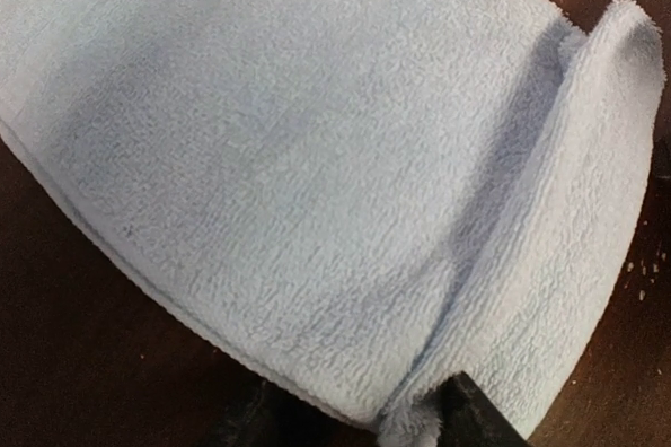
Prompt: Tell me the sideways offset of the towel at <334, 137> relative to the end effector. Use m.
Response: 0.008 m left

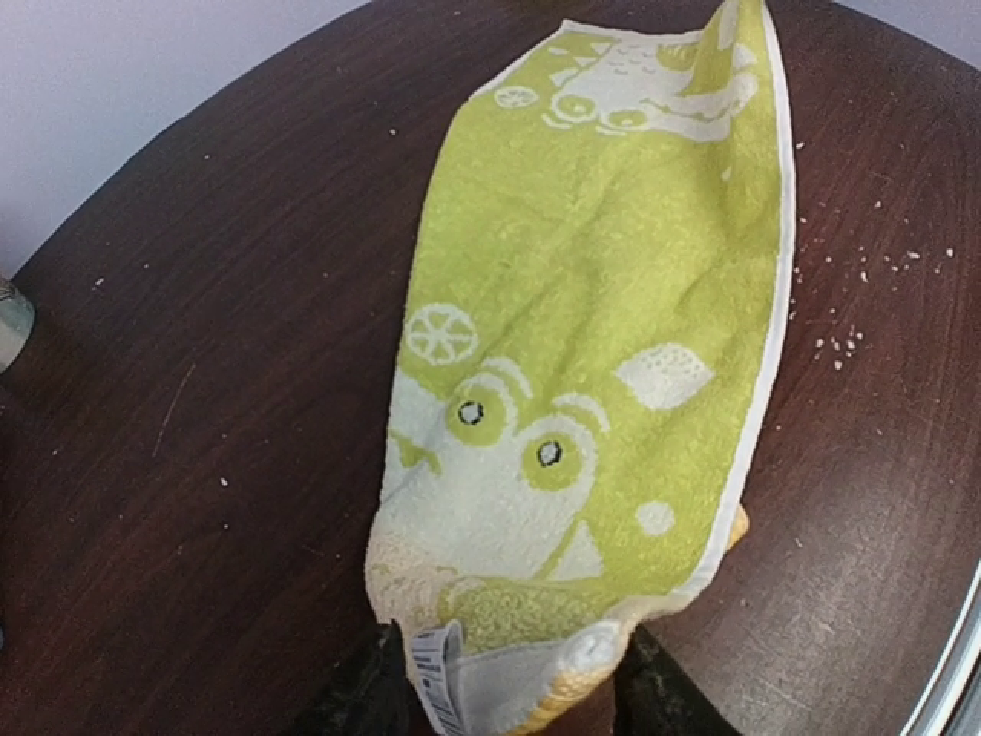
Prompt: Tell me the sideways offset of the towel at <601, 284> relative to the end effector. Use m.
Response: 0.040 m right

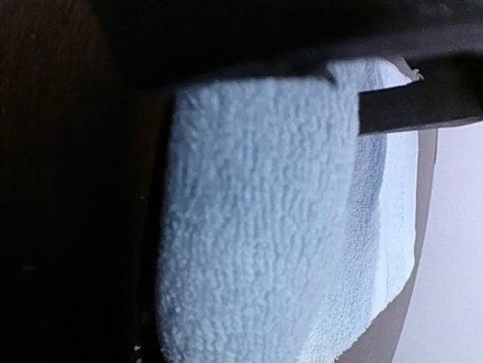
Prompt: Tell me the sideways offset of the towel at <256, 223> relative to the end effector. Use m.
Response: 0.005 m right

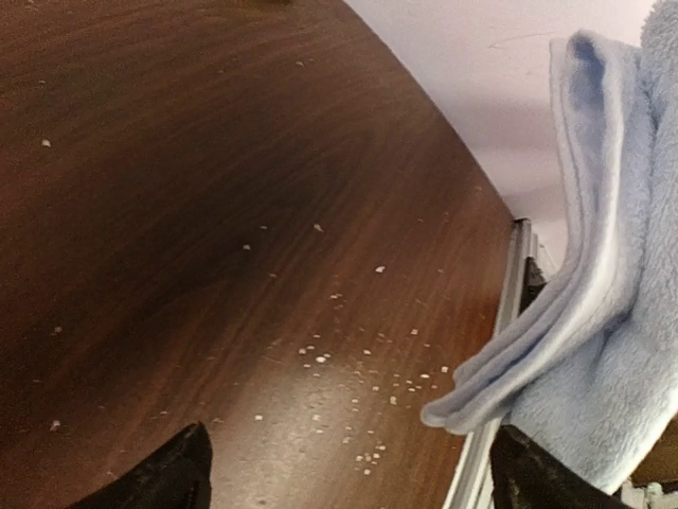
Prompt: Tell me the sideways offset of the towel at <585, 381> relative to the end effector. Use m.
Response: 0.070 m right

